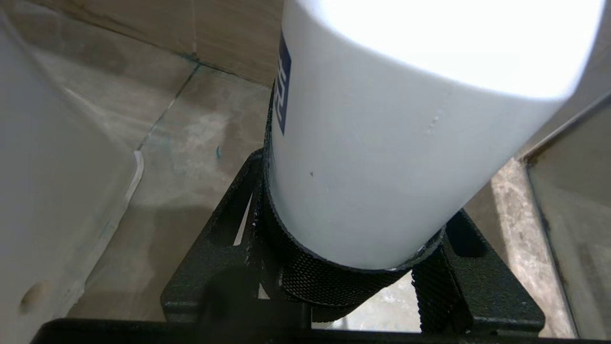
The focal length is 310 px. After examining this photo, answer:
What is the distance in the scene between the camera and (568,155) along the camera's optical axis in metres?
0.297

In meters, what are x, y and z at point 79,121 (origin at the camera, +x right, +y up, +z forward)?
(-0.138, 0.031, 0.184)

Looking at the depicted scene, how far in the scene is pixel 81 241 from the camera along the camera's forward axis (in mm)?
214

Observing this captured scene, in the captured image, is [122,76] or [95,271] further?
[122,76]

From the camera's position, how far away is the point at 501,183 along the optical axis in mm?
324

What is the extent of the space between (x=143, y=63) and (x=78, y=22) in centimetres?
9.7

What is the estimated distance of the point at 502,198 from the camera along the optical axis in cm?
31.1

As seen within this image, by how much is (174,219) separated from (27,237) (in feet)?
0.347

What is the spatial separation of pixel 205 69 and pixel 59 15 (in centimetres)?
17.6

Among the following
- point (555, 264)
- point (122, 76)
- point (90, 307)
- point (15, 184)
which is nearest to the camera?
point (15, 184)

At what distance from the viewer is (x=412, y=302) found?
10.87 inches

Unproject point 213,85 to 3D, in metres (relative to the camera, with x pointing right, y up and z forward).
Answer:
(-0.111, 0.104, 0.363)

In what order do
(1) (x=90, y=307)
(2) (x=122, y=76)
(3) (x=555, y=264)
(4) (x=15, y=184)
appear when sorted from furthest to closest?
(2) (x=122, y=76) > (3) (x=555, y=264) > (1) (x=90, y=307) > (4) (x=15, y=184)

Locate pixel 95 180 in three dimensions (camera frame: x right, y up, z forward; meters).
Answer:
(-0.150, -0.005, 0.215)

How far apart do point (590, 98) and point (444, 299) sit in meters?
0.325

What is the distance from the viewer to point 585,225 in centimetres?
26.7

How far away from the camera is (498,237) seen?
0.293 metres

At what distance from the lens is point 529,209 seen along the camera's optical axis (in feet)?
1.017

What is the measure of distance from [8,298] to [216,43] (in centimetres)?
29.3

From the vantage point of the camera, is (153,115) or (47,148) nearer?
(47,148)

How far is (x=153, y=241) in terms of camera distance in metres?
0.249

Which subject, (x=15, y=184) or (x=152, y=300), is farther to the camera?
(x=152, y=300)

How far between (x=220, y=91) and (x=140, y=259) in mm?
207
